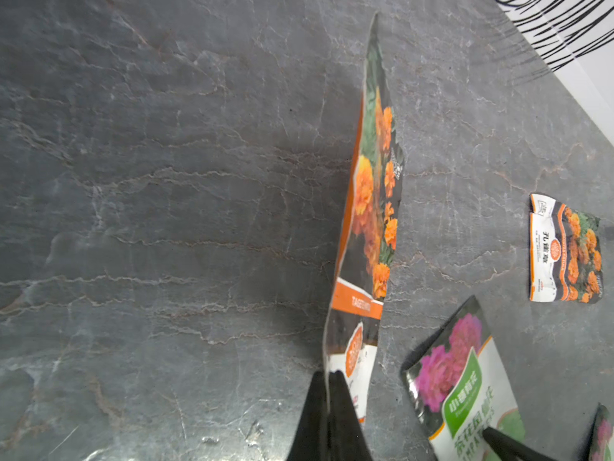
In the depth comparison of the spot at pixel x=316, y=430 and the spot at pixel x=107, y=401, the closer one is the spot at pixel x=316, y=430.
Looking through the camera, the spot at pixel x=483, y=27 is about 258 mm away.
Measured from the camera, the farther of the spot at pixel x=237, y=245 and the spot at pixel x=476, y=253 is the spot at pixel x=476, y=253.
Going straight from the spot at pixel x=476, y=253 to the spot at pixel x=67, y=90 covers 296 mm.
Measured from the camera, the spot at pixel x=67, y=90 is 125 mm away.
